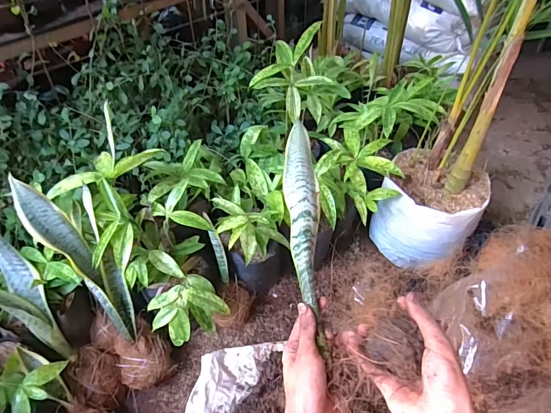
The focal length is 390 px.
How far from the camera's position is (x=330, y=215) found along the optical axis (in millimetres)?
843

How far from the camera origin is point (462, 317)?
0.709m

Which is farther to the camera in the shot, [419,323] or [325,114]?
[325,114]

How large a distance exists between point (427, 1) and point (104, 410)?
150.4 centimetres

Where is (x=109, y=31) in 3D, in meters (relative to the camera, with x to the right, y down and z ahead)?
(-0.419, -0.442, 0.988)

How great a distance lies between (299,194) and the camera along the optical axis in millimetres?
518

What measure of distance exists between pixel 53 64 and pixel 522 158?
1.414 meters

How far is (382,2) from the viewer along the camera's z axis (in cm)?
145.0

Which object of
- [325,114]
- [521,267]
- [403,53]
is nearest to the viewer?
[521,267]

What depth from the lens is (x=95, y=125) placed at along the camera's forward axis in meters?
0.934

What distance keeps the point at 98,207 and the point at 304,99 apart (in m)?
0.577

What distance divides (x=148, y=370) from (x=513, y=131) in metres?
1.397

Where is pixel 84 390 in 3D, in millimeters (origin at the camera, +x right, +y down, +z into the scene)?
(-345, 332, 704)

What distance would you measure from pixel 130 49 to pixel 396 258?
88.9cm

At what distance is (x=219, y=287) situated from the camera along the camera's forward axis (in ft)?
2.771

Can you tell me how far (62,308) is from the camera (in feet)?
2.482

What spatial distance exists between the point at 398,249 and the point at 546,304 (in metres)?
0.347

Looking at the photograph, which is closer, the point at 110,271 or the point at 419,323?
the point at 419,323

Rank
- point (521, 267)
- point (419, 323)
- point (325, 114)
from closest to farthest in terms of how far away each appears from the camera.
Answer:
point (419, 323) → point (521, 267) → point (325, 114)

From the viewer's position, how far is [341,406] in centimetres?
68.6

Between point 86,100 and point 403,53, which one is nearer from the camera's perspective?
point 86,100

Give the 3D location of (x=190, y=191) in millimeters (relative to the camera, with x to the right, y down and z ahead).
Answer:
(-201, -37, 925)

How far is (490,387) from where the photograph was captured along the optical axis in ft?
2.167
